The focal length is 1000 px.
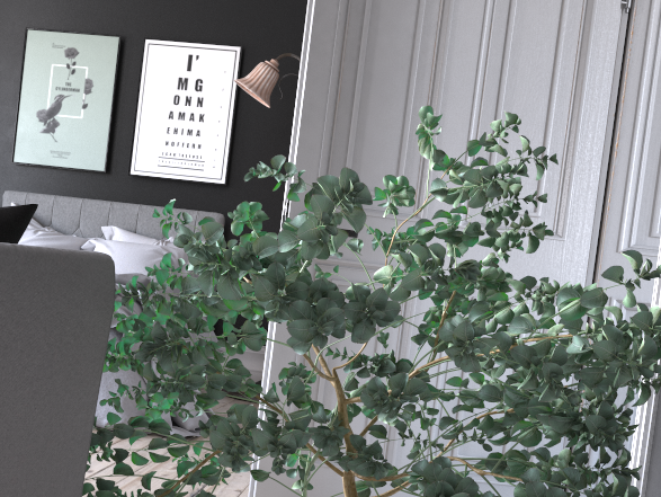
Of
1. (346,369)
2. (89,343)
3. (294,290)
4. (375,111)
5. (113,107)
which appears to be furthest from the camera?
(113,107)

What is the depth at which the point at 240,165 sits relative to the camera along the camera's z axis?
7.77 m

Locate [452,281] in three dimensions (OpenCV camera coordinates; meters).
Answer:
(0.20, 0.05, 1.65)

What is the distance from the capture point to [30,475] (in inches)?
46.7

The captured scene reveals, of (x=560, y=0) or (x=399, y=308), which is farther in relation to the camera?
(x=560, y=0)

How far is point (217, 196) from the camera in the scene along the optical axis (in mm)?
7772

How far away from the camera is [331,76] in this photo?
336 cm

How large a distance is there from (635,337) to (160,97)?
6.81m

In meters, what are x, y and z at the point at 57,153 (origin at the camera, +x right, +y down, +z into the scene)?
(-2.16, -0.75, 7.85)

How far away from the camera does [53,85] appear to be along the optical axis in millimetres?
7880

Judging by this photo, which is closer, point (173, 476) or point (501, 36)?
point (501, 36)

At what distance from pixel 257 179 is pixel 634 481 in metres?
5.68

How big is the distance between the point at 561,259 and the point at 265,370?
1.08 meters

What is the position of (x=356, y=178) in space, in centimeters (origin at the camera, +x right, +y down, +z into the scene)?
(3, -8, 112)

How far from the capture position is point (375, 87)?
342 centimetres

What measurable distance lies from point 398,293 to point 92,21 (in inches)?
284

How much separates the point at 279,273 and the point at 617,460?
1.68 feet

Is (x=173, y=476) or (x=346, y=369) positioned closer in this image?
(x=346, y=369)

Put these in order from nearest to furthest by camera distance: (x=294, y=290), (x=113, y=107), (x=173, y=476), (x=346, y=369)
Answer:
(x=294, y=290) < (x=346, y=369) < (x=173, y=476) < (x=113, y=107)

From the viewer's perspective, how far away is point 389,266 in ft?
4.19

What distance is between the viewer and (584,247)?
351 centimetres

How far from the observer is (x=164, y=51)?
7819 millimetres

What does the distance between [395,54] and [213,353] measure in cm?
236
